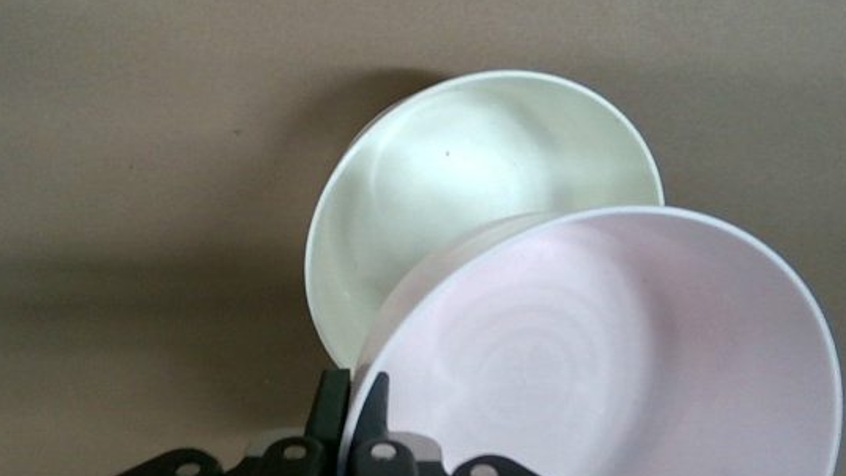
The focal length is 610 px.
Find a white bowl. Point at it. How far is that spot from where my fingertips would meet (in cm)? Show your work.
Where the fingertips would meet: pixel (354, 431), depth: about 16.4 cm
White bowl: pixel (484, 147), depth: about 21.8 cm
Ahead = object depth - fingertip depth = 21.8 - 16.4 = 5.4 cm
Right of the fingertips: about 4.3 cm
Down from the fingertips: about -8.1 cm
Total distance = sqrt(ahead^2 + right^2 + down^2) = sqrt(5.4^2 + 4.3^2 + (-8.1)^2) = 10.6 cm
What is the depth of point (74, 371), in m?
0.217
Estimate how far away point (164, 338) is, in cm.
22.0
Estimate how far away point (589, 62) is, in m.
0.220
